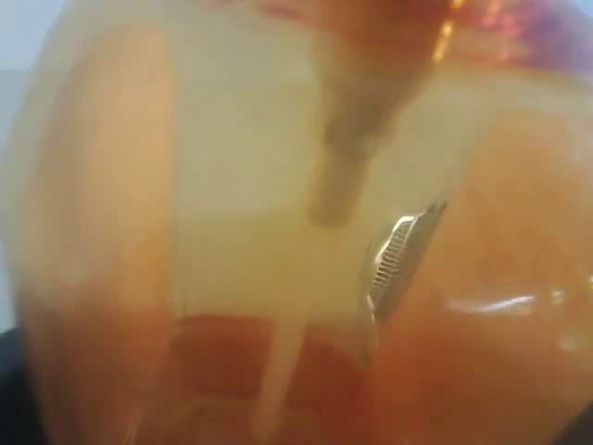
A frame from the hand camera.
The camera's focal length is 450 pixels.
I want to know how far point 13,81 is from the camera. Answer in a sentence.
The depth is 46.2 cm.

